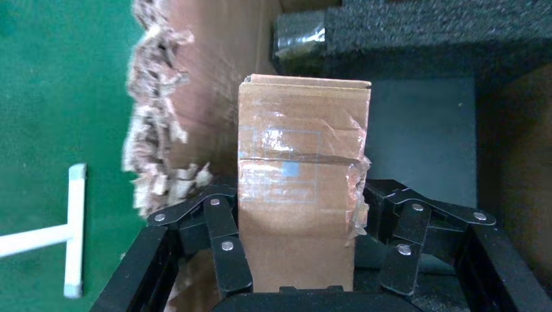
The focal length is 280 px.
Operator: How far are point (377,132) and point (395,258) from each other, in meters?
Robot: That's roughly 0.323 m.
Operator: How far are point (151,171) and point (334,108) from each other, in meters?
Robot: That's roughly 0.085 m.
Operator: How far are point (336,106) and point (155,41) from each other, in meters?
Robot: That's roughly 0.088 m.
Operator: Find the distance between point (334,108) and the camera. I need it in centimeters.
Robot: Around 12.2 cm.
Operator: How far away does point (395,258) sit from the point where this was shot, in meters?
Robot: Roughly 0.088 m.
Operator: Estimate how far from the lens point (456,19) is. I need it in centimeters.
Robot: 25.1 cm or so.
